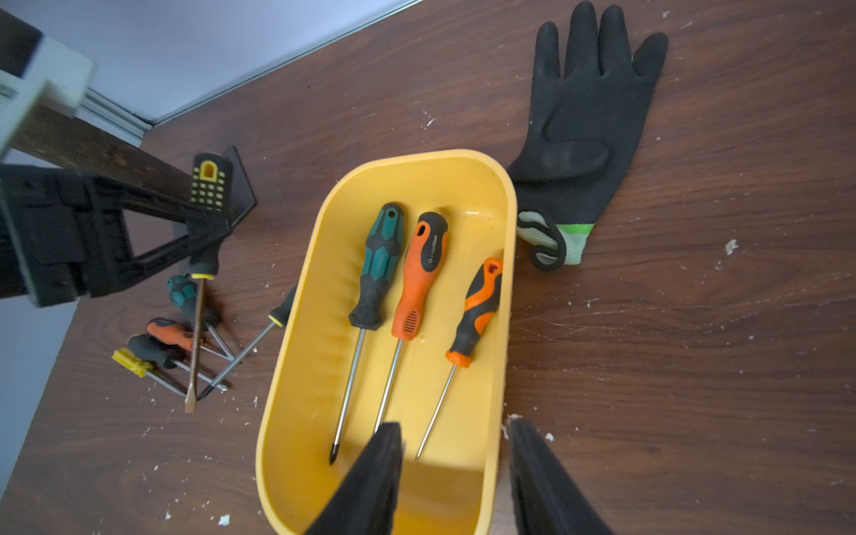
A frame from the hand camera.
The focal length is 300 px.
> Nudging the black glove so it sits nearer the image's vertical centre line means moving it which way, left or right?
Left
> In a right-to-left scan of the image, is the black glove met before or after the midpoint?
Before
